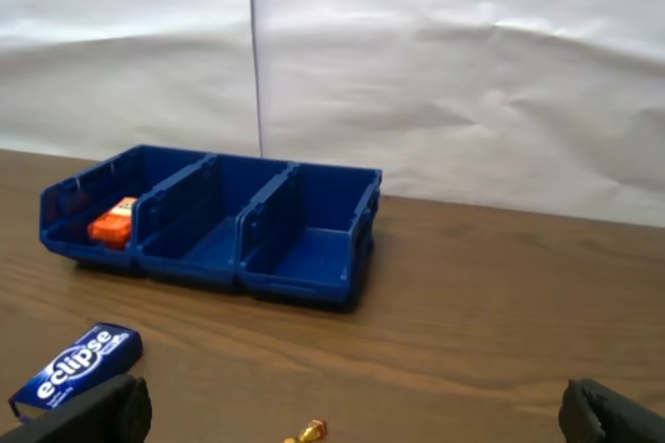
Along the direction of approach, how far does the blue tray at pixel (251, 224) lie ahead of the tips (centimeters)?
About 26.6 cm
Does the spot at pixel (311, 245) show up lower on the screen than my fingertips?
No
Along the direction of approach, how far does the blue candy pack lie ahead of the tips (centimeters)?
About 15.4 cm
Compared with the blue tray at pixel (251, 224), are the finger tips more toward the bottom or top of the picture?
Bottom
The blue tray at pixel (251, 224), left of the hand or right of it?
Left
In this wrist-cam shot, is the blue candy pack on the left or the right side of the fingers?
Left
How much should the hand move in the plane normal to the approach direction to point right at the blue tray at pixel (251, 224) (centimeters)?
9.7 cm left, 9.1 cm down
